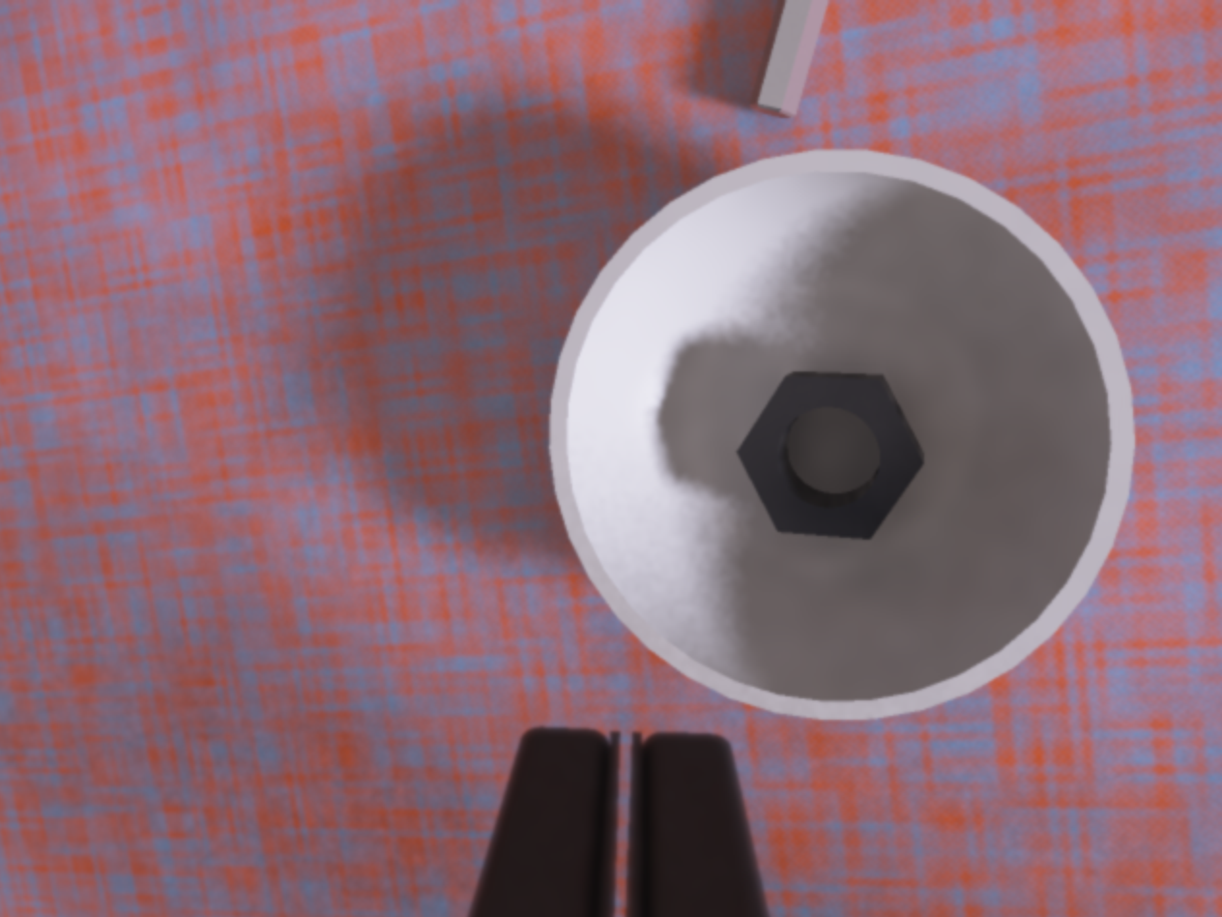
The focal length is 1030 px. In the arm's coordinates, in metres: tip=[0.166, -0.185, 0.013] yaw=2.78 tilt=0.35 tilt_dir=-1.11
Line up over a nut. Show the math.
Nut: at (809, 502)
Spot straight below the gripper: (770, 562)
Offset right in the image ~ 0.008 m
Offset up in the image ~ 0.014 m
Image right, in the arm's axes = (cos(yaw), sin(yaw)) = (cos(2.78), sin(2.78)) = (-0.935, 0.354)
Image up, in the arm's axes = (-sin(yaw), cos(yaw)) = (-0.354, -0.935)
Move = offset right * image right + offset up * image up = 0.008 * (-0.935, 0.354) + 0.014 * (-0.354, -0.935) = (-0.012, -0.010) m
New position = tip + move = (0.166, -0.185) + (-0.012, -0.010) = (0.154, -0.195) m
Distance to move = sqrt((-0.012)**2 + (-0.010)**2) = 0.016 m
Lined up before the move (within 0.02 m)? 0.016 < 0.02, so yes
